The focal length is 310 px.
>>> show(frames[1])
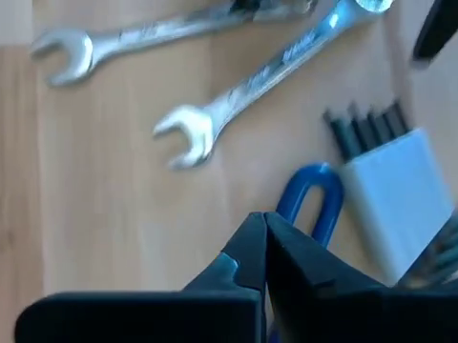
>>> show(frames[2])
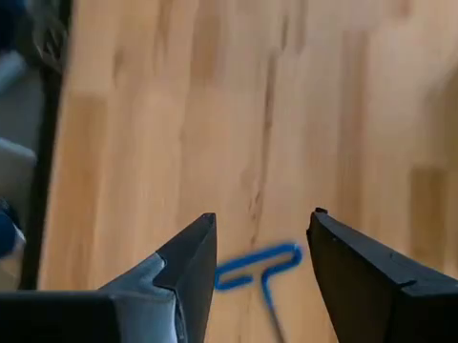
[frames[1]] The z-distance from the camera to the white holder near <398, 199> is 5.2 in.
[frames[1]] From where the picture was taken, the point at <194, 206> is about 5.7 in away.
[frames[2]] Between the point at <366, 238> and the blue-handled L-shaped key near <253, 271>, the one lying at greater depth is the blue-handled L-shaped key near <253, 271>.
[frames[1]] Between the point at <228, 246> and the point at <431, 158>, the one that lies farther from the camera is the point at <431, 158>.
